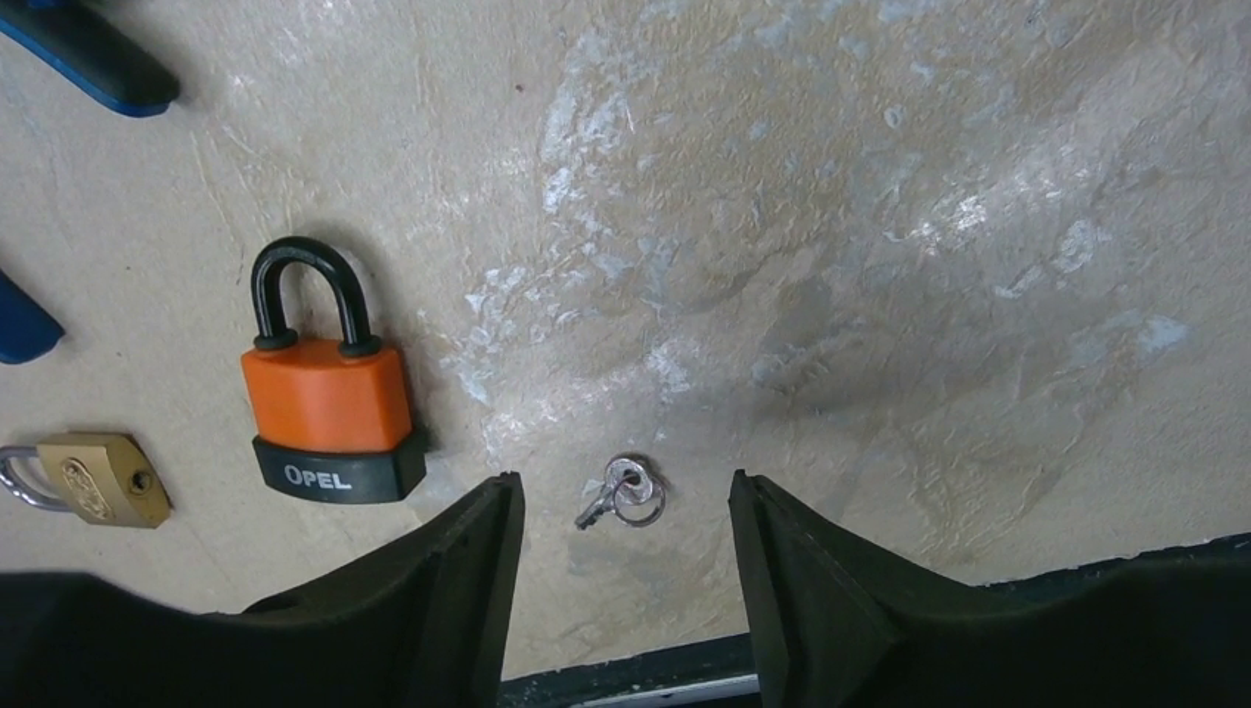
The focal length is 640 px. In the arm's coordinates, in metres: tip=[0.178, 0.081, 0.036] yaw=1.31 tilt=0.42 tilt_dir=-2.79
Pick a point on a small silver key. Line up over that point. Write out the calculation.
Small silver key: at (623, 491)
Going straight down, the gripper lands at: (654, 414)
Error right in the picture ≈ -0.008 m
Error up in the picture ≈ -0.027 m
Picture right, in the arm's axes = (cos(yaw), sin(yaw)) = (cos(1.31), sin(1.31)) = (0.258, 0.966)
Picture up, in the arm's axes = (-sin(yaw), cos(yaw)) = (-0.966, 0.258)
Move = error right × picture right + error up × picture up = -0.008 × (0.258, 0.966) + (-0.027) × (-0.966, 0.258) = (0.024, -0.015) m
Goal = tip + move = (0.178, 0.081) + (0.024, -0.015) = (0.202, 0.066) m
Length of the move = √(0.024² + (-0.015)²) = 0.028 m
Lined up already (within 0.02 m)? 0.028 ≥ 0.02, so no
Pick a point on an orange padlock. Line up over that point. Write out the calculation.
Orange padlock: at (328, 398)
Going straight down, the gripper lands at: (654, 414)
Error right in the picture ≈ -0.081 m
Error up in the picture ≈ 0.006 m
Picture right, in the arm's axes = (cos(yaw), sin(yaw)) = (cos(1.31), sin(1.31)) = (0.258, 0.966)
Picture up, in the arm's axes = (-sin(yaw), cos(yaw)) = (-0.966, 0.258)
Move = error right × picture right + error up × picture up = -0.081 × (0.258, 0.966) + 0.006 × (-0.966, 0.258) = (-0.027, -0.077) m
Goal = tip + move = (0.178, 0.081) + (-0.027, -0.077) = (0.151, 0.004) m
Length of the move = √((-0.027)² + (-0.077)²) = 0.082 m
Lined up already (within 0.02 m)? 0.082 ≥ 0.02, so no
